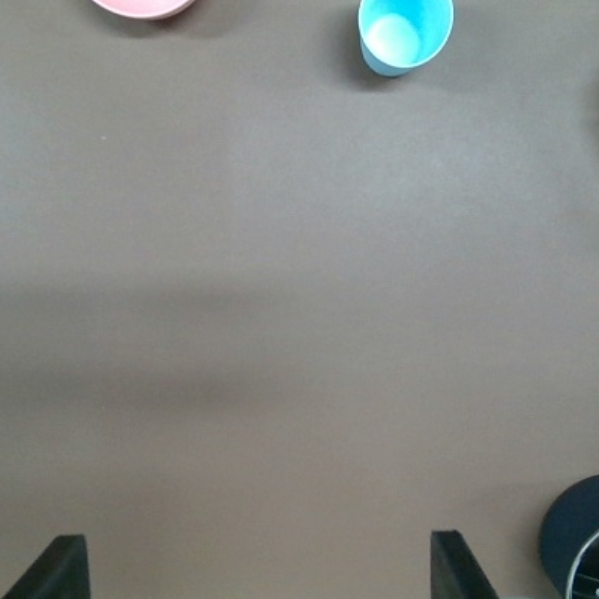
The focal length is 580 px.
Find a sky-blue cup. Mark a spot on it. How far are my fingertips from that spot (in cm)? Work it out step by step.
Where the fingertips would meet: pixel (262, 539), depth ≈ 16.4 cm
Sky-blue cup: pixel (406, 14), depth ≈ 52.5 cm
Forward = object depth − fingertip depth = 52.5 − 16.4 = 36.1 cm
Right of the fingertips ≈ 10.6 cm
Down from the fingertips ≈ -34.5 cm
Distance = √(forward² + right² + down²) = √(36.1² + 10.6² + (-34.5)²) = 51.0 cm
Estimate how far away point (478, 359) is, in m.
0.60
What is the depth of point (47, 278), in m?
0.59
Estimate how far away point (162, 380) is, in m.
0.61
